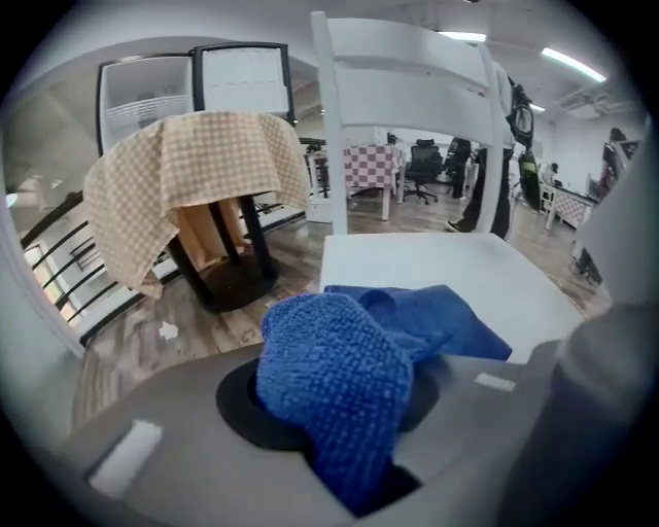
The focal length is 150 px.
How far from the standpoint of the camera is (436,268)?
18.6cm

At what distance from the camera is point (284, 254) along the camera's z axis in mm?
1129

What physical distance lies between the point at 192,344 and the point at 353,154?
1.899m

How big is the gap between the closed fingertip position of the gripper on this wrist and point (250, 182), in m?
0.397

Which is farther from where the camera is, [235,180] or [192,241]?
[192,241]

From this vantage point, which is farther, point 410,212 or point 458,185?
point 458,185

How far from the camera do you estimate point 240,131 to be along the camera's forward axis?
0.950 feet

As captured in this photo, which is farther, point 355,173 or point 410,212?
point 410,212

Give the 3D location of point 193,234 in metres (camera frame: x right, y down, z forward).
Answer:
(-1.030, -0.200, 0.985)

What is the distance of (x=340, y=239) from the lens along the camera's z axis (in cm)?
27.4

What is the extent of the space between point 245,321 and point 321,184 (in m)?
2.254

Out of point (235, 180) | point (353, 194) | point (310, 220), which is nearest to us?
point (235, 180)

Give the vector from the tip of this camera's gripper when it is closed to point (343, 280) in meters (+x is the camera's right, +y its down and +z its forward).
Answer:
(0.013, -0.028, 0.075)

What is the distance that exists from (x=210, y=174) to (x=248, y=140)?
0.127 m

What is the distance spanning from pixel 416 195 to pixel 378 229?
161.4 centimetres

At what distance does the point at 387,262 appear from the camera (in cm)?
20.7

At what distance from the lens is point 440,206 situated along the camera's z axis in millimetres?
1947

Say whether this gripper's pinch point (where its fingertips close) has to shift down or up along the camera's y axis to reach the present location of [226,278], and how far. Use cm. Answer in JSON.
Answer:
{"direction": "down", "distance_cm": 6.9}

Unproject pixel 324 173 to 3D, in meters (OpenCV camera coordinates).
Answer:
(-0.013, -1.324, 2.197)

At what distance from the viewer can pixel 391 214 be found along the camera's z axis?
1734 millimetres

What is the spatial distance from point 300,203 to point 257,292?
52.8 cm

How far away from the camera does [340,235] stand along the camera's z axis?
0.940ft

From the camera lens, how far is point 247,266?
1014 millimetres

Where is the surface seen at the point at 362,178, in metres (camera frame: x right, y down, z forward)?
(0.379, -0.830, 1.457)

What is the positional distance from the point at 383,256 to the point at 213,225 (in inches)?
48.64

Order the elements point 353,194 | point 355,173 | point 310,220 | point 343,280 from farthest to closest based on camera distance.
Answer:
point 353,194 > point 310,220 > point 355,173 > point 343,280

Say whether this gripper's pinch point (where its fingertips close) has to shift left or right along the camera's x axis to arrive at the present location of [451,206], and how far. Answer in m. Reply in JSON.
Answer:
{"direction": "right", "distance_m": 1.918}
